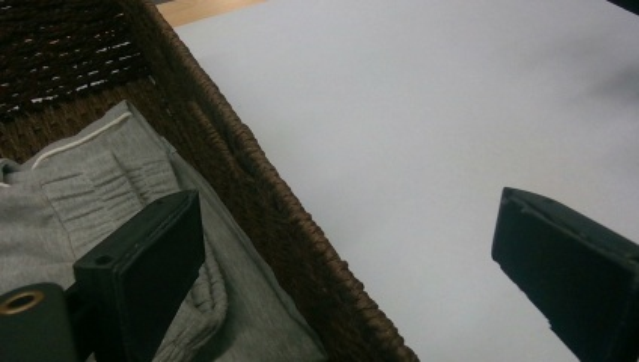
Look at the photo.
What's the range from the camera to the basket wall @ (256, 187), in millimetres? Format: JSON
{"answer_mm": 138}
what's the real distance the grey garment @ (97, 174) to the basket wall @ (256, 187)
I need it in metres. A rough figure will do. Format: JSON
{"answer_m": 0.13}
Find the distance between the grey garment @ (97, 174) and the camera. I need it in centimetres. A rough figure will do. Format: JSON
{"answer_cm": 20}
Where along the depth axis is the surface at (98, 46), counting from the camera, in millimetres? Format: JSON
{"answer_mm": 282}
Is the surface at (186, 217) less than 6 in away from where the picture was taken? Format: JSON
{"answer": true}
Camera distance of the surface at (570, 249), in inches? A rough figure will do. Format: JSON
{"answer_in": 3}
